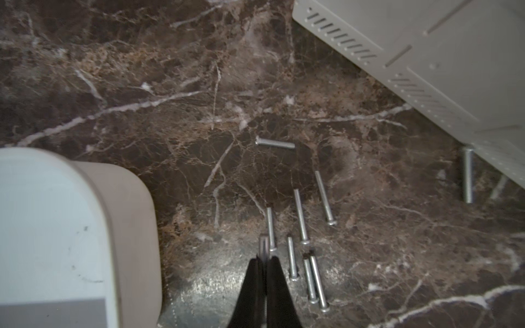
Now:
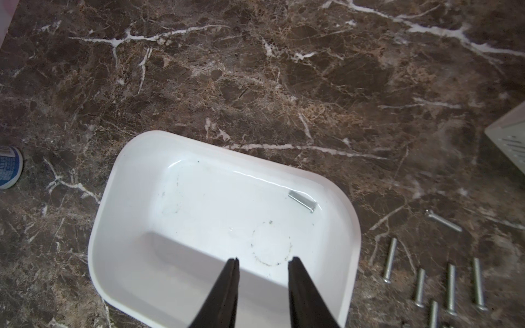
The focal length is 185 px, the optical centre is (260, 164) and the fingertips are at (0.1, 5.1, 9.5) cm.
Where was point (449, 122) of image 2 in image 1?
[254, 18]
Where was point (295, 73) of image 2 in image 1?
[52, 14]
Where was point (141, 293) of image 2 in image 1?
out of view
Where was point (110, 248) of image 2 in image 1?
out of view
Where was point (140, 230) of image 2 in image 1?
out of view
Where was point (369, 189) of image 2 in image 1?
[189, 138]
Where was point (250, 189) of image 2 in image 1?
[46, 196]
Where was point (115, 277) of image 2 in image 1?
out of view
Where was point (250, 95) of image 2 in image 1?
[2, 67]
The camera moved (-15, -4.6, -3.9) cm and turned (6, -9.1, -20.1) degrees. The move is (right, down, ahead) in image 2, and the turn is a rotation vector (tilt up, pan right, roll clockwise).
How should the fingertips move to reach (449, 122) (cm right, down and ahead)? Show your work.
In image 1: (254, 18)
Lens distortion: small
Without the rotation = (254, 18) rotated by (-6, 9.1, 20.1) degrees = (328, 55)
Shift in x = 328 - 449 = -121 px
Pixels from centre = 328 - 260 = 68 px
Depth = (focal length * move right - pixels from centre * move ahead) / shift = (185 * (-15) - 68 * (-3.9)) / (-121) = (-2775 - (-265.2)) / (-121) = -2509.8 / (-121) = 20.7 cm
Right of the camera: about 21.3 cm
Down from the camera: about -4.5 cm
Offset = (right, down, depth) - fingertips = (21.3, -4.5, 20.7) - (0.1, 5.1, 9.5) = (21.2, -9.6, 11.2) cm
If I closed now, would that point be between the fingertips? no
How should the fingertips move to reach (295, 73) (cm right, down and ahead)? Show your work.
In image 1: (52, 14)
Lens distortion: small
Without the rotation = (52, 14) rotated by (-6, 9.1, 20.1) degrees = (167, 14)
Shift in x = 167 - 295 = -128 px
Pixels from centre = 167 - 260 = -93 px
Depth = (focal length * move right - pixels from centre * move ahead) / shift = (185 * (-15) - (-93) * (-3.9)) / (-128) = (-2775 - 362.7) / (-128) = -3137.7 / (-128) = 24.5 cm
Right of the camera: about 4.7 cm
Down from the camera: about -11.3 cm
Offset = (right, down, depth) - fingertips = (4.7, -11.3, 24.5) - (0.1, 5.1, 9.5) = (4.6, -16.4, 15.0) cm
If I closed now, would that point be between the fingertips? no
